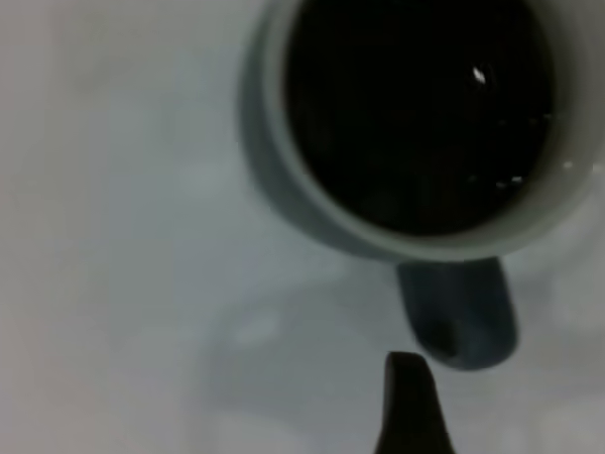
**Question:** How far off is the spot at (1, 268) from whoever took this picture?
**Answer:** The depth is 214 mm.

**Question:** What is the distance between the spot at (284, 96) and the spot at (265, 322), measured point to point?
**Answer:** 83 mm

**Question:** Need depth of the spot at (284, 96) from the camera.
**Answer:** Roughly 223 mm.

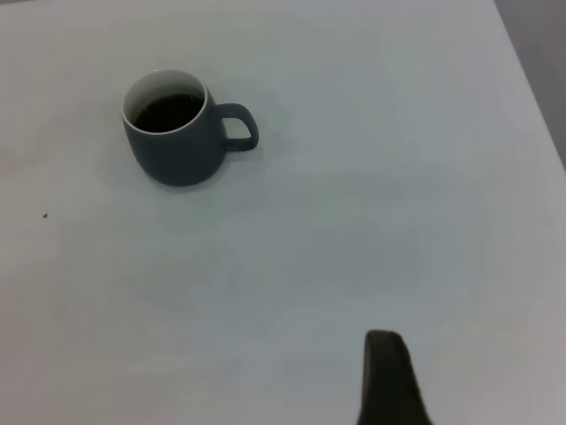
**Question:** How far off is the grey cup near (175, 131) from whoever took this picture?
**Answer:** The depth is 498 mm.

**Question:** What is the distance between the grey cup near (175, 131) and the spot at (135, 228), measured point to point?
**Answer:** 109 mm

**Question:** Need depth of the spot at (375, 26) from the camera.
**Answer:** Roughly 673 mm.

